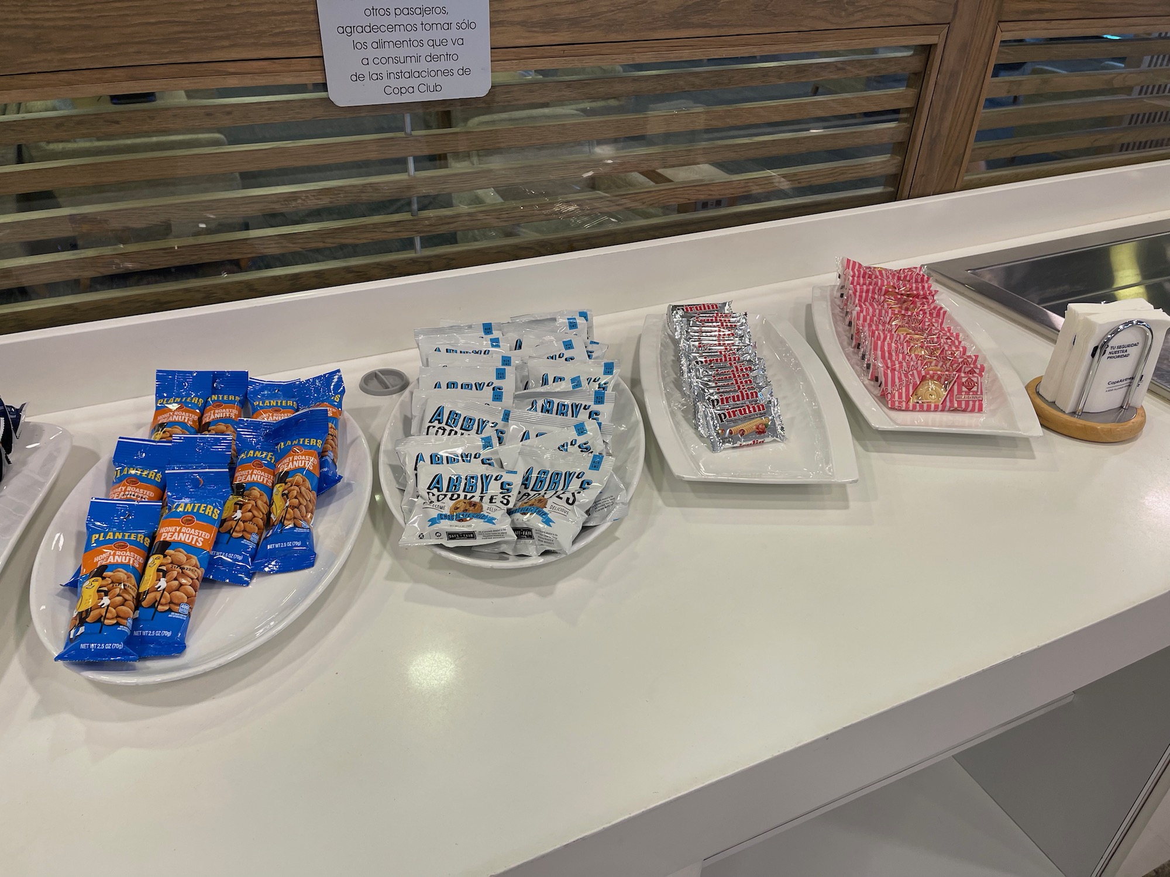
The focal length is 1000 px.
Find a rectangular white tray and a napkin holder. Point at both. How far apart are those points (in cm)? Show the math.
Rectangular white tray: at (880, 415), depth ≈ 99.2 cm
Napkin holder: at (1098, 420), depth ≈ 100.7 cm
Offset in the image plane ≈ 22.4 cm
Depth offset = 100.7 - 99.2 = 1.5 cm
Total distance = √(offset in the image plane² + depth offset²) = √(22.4² + 1.5²) = 22.5 cm
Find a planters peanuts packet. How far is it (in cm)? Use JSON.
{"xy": [179, 559], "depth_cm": 78.7}
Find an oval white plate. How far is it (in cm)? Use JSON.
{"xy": [217, 601], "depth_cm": 80.0}
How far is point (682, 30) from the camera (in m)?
1.083
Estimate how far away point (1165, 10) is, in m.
1.354
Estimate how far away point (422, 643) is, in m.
0.801
